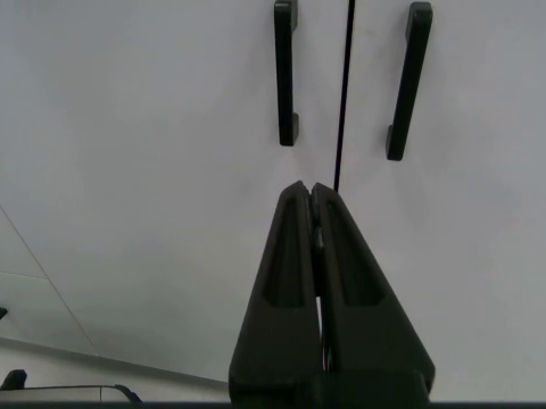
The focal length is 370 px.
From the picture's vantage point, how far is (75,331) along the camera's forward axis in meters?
0.61

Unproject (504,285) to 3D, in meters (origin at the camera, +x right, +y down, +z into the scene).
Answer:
(0.204, 0.072, 0.317)

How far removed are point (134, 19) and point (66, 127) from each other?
12.7 centimetres

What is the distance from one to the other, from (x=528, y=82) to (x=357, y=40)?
0.10 metres

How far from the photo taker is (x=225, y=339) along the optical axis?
0.51 m

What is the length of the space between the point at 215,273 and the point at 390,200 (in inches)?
8.32

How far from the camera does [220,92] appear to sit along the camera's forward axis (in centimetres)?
25.9

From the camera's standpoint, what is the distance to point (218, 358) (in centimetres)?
55.4

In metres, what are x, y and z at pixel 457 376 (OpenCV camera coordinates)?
(0.223, 0.208, 0.435)

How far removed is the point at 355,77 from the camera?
23.1cm

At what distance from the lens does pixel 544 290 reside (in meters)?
0.31

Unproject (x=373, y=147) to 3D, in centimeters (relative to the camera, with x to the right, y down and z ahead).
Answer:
(7.2, -4.1, 26.0)

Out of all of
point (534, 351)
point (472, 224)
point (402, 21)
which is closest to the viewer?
point (402, 21)

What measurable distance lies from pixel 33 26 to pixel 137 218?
0.601ft

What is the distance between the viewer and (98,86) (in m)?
0.28

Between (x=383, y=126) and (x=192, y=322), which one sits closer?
(x=383, y=126)

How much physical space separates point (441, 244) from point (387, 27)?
7.09 inches

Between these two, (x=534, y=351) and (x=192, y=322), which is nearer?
(x=534, y=351)

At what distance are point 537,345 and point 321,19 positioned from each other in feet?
1.25

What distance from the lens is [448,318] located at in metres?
0.36

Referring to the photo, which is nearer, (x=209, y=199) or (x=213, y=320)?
(x=209, y=199)

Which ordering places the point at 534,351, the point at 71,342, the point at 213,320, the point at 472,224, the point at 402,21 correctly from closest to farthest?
the point at 402,21, the point at 472,224, the point at 534,351, the point at 213,320, the point at 71,342

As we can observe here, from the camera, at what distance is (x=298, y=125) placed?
258 millimetres
